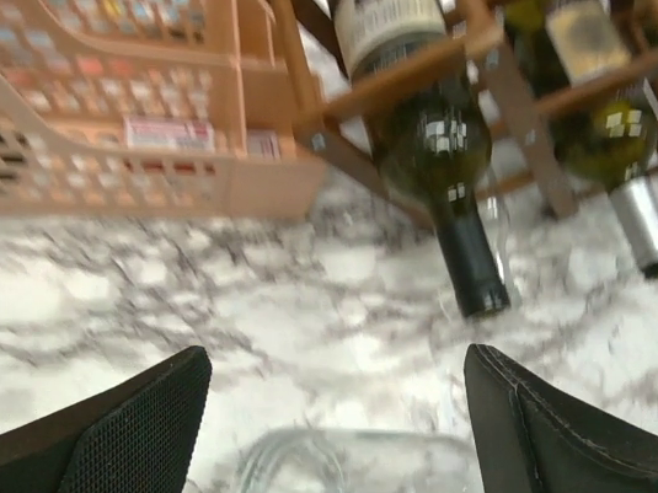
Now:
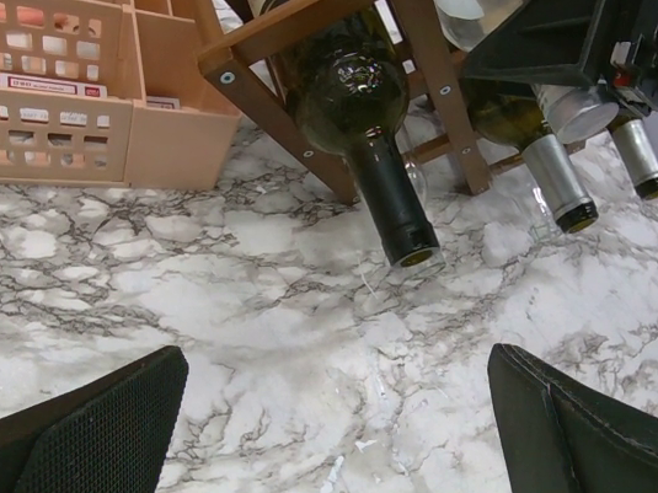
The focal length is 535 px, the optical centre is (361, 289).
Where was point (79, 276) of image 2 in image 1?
[184, 300]
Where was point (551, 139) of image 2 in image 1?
[634, 189]
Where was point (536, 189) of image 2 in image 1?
hidden
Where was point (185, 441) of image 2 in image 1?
[269, 456]
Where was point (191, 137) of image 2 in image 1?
[285, 179]
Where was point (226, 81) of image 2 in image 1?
[318, 146]
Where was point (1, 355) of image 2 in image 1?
[121, 371]
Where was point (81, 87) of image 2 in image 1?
[192, 130]
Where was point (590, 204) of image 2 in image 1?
out of view
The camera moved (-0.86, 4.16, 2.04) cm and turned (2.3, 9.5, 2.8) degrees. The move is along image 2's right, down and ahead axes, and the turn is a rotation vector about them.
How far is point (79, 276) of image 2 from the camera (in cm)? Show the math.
Match in image 1: (184, 300)
Lens distortion: small
Without the rotation = (184, 300) rotated by (-2.3, -9.5, -2.8) degrees = (80, 335)
Disparity in y = 335 − 276 = 59 px
Pixels from centre = 335 − 289 = 46 px
Depth = (focal length × move down − pixels from centre × move ahead) / disparity = (535 × 4.16 − 46 × 2.04) / 59 = (2225.6 − 93.84) / 59 = 2131.76 / 59 = 36.1 cm
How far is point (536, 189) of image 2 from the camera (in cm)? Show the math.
Match in image 1: hidden, so can't triangulate
Estimated depth ≈ 61.9 cm
